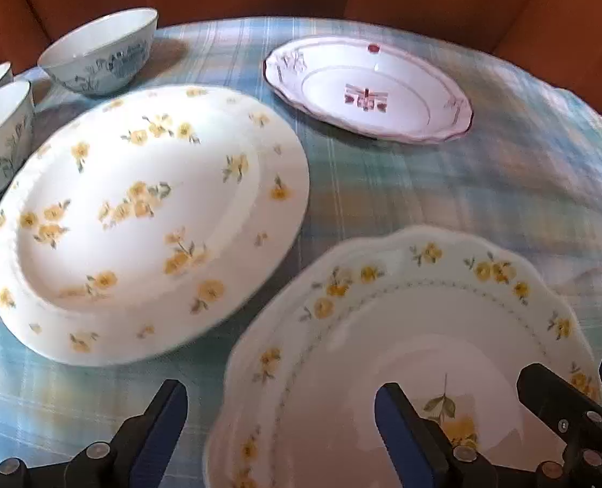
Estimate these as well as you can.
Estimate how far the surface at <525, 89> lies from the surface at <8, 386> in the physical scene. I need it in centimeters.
Roughly 64.2 cm.

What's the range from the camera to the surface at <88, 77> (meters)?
Roughly 0.228 m.

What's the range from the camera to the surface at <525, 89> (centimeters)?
Roughly 36.7 cm.

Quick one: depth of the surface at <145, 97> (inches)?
Roughly 8.5 in.

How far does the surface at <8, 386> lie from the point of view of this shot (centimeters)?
Roughly 12.7 cm.

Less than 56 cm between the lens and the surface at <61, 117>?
Yes.

